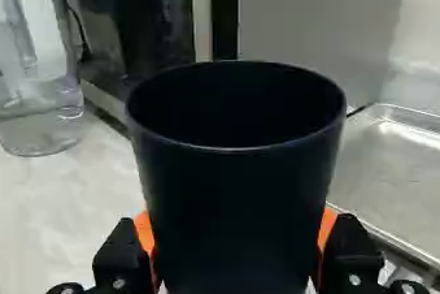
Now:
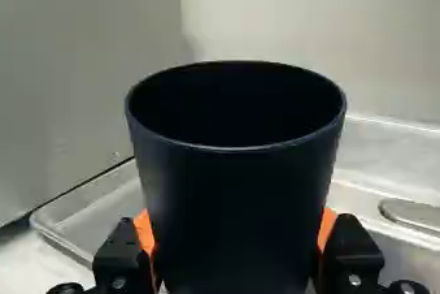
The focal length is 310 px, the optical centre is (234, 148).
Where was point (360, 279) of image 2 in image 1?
on the gripper
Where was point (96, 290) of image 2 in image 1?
on the gripper
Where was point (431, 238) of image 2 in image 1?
out of view
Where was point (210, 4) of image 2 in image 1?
out of view
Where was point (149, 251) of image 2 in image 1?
on the gripper
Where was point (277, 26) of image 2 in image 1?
out of view
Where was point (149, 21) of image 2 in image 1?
out of view
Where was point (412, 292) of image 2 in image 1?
on the gripper
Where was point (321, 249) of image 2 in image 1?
on the gripper
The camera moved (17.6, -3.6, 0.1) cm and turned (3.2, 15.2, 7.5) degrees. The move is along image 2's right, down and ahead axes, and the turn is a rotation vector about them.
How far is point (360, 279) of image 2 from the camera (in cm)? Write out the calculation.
Match in image 1: it moves with the camera, so can't triangulate
Estimated depth ~ 12.1 cm
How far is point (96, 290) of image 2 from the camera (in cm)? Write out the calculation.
Match in image 1: it moves with the camera, so can't triangulate
Estimated depth ~ 12.6 cm
